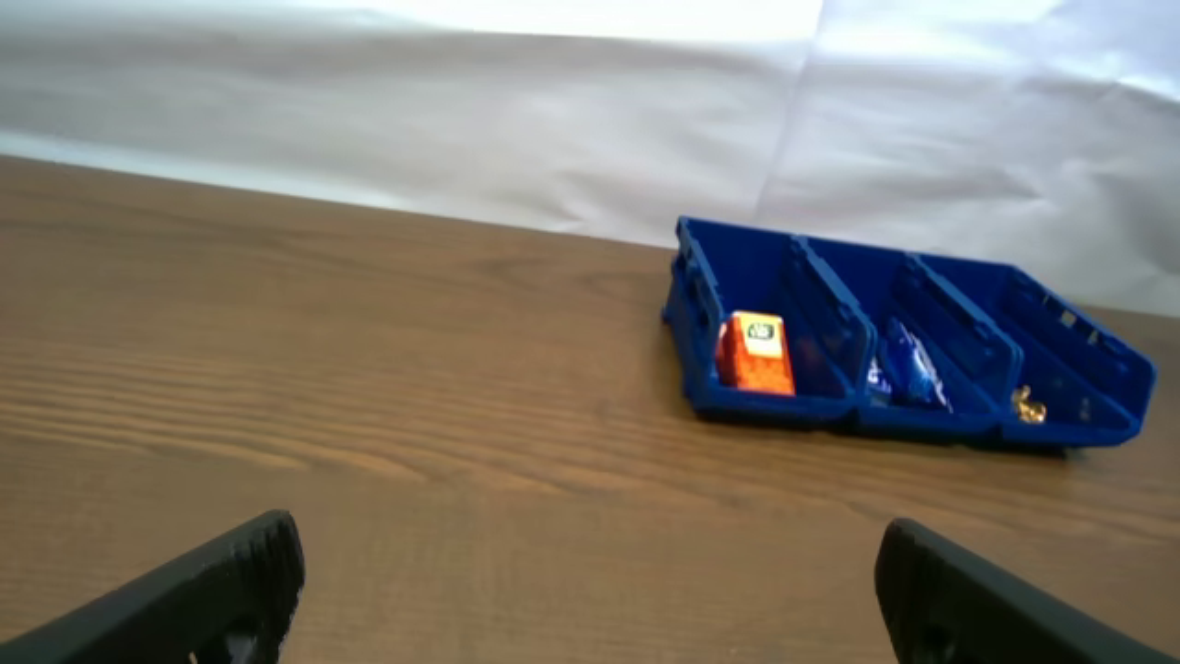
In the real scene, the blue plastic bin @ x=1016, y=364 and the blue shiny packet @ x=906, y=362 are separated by 6.3 cm, point to point.
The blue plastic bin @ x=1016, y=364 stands 8.3 cm high.
